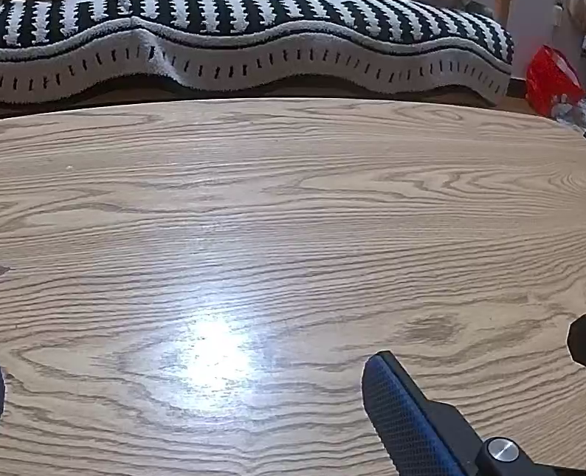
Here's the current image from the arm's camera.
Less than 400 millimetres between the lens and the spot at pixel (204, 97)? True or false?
false

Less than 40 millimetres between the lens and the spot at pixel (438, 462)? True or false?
false

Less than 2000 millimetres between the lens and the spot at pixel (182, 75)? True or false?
true

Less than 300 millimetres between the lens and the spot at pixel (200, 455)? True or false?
true

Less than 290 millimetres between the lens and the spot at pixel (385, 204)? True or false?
false

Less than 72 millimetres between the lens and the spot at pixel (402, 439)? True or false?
false

